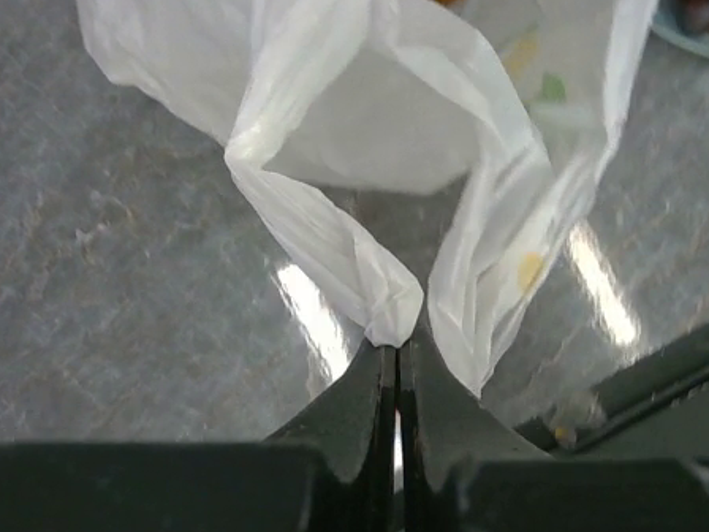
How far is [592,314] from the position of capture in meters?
0.37

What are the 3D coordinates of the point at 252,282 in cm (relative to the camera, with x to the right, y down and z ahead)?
(-6.0, 1.0, 37.9)

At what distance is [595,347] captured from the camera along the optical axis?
0.38m

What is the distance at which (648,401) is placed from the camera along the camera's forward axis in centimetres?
38.3

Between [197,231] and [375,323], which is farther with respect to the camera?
[197,231]

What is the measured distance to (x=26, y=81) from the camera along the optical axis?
378 mm

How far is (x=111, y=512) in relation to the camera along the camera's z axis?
33 millimetres

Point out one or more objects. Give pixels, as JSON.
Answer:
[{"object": "plastic bag", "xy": [350, 78]}]

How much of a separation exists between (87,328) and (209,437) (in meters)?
0.10

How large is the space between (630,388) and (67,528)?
405 millimetres

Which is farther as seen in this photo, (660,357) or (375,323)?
(660,357)

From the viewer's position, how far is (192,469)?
3.4cm

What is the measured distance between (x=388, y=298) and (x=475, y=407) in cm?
3.7

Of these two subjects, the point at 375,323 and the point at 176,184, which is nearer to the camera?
the point at 375,323

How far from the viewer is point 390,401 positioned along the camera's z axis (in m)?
0.10

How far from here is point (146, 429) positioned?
1.264ft

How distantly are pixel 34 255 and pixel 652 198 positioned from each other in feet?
1.23

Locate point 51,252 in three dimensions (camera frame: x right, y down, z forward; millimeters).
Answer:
(-179, -8, 382)
